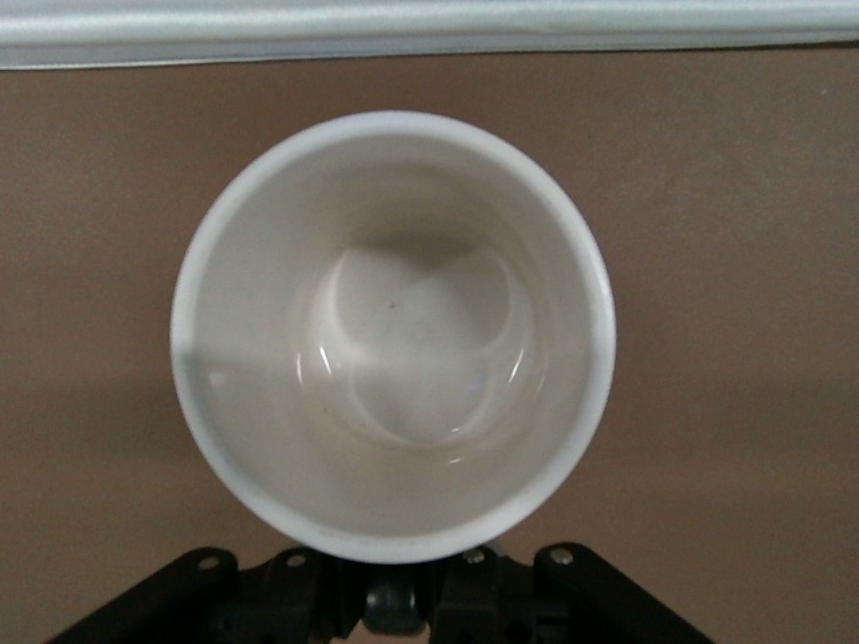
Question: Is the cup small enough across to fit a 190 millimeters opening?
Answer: Yep

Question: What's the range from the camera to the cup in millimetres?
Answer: I'd say 188 millimeters.

